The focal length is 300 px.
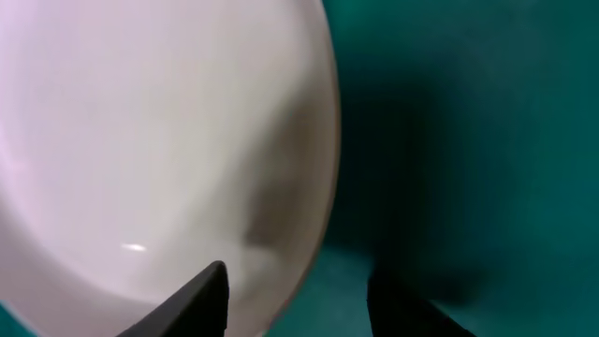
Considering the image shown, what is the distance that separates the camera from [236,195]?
0.109 metres

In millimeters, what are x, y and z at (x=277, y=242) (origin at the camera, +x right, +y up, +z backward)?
(-7, -27, -108)

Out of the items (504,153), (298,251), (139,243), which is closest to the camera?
(504,153)

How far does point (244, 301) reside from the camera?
0.113m

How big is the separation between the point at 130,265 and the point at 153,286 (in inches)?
0.58

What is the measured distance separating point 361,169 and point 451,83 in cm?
3.6

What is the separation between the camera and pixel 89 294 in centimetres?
13.9

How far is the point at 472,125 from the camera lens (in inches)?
3.43

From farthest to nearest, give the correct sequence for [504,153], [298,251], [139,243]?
[139,243] > [298,251] > [504,153]

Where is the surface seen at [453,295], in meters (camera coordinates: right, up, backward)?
(0.050, -0.041, -0.097)

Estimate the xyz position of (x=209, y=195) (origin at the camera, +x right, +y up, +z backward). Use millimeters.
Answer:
(-33, -10, -113)

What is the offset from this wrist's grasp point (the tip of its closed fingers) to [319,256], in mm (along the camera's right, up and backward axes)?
(8, 3, -14)

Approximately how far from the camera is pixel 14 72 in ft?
0.426

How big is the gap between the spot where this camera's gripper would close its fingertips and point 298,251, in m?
0.012

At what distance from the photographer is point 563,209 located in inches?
3.31

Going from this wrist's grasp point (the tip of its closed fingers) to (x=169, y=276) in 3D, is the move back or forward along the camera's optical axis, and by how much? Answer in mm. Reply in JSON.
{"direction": "forward", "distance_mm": 31}

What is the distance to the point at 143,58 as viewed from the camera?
0.112m

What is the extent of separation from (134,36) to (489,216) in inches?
5.31

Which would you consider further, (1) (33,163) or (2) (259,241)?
(1) (33,163)

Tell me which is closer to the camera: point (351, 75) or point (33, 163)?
point (351, 75)

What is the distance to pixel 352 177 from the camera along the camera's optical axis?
10.0 cm

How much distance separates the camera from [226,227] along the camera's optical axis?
113mm

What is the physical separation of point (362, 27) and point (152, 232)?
0.111 m

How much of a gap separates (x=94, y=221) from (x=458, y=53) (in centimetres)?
15.6

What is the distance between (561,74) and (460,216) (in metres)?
0.046

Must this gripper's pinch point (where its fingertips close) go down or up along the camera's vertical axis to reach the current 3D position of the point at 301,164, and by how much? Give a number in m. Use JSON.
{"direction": "up", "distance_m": 0.036}

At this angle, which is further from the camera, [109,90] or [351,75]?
[109,90]
